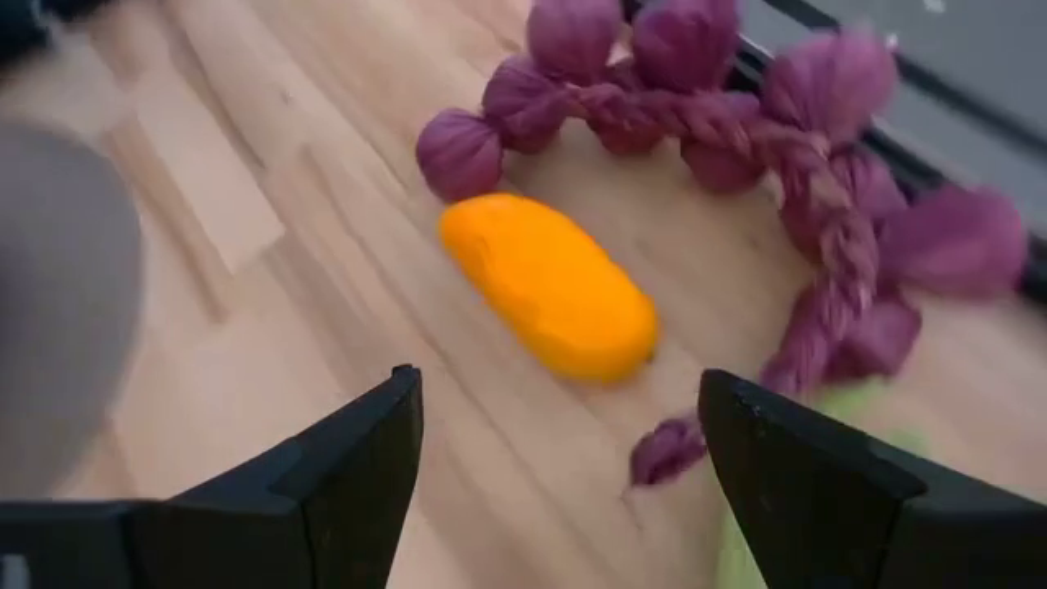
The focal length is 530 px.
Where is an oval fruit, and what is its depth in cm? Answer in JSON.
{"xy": [548, 287], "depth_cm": 22.6}
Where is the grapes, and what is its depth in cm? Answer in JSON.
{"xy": [738, 148], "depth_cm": 23.7}
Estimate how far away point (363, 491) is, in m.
0.073
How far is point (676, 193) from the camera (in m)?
0.291
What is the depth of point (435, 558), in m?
0.234
